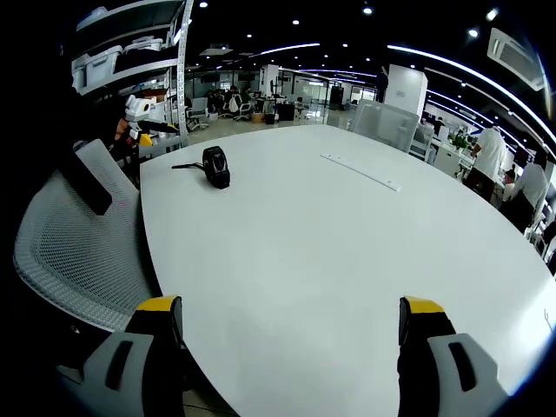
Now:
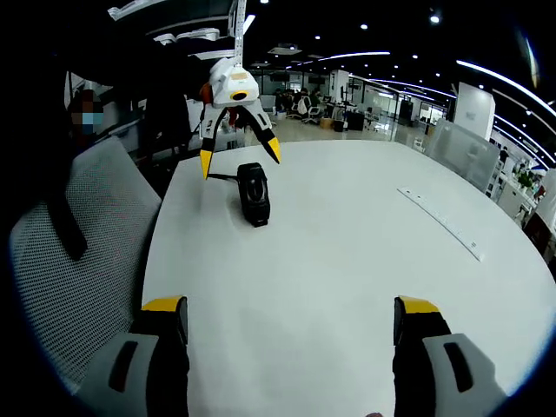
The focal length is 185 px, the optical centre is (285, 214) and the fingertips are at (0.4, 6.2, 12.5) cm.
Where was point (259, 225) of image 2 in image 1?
[224, 187]
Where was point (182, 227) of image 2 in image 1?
[164, 199]
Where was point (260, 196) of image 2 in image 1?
[222, 166]
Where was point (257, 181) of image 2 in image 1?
[221, 155]
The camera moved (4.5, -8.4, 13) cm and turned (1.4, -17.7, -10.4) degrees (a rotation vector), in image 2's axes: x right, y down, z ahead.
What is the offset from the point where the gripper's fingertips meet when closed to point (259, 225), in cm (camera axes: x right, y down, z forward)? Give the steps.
Same point in image 1: (224, 187)
Lens distortion: too large to triangulate
Estimated depth ≈ 30.8 cm
Right of the camera = (x − centre x) × depth / focal length = (259 − 285) × 30.8 / 185 = -4.3 cm
Down from the camera = (y − centre y) × depth / focal length = (225 − 214) × 30.8 / 185 = 1.8 cm
From the fingertips = (right, down, depth) − fingertips = (-4.3, 1.8, 30.8) − (0.4, 6.2, 12.5) = (-4.7, -4.4, 18.3) cm
Between the fingers? no
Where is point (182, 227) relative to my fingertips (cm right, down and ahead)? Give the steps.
Same point in image 1: (164, 199)
Lens distortion: too large to triangulate
Estimated depth ≈ 30.3 cm
Right of the camera ≈ -19.1 cm
Down from the camera ≈ 2.3 cm
From the fingertips = (right, down, depth) − fingertips = (-19.1, 2.3, 30.3) − (0.4, 6.2, 12.5) = (-19.5, -3.9, 17.8) cm
Between the fingers? no
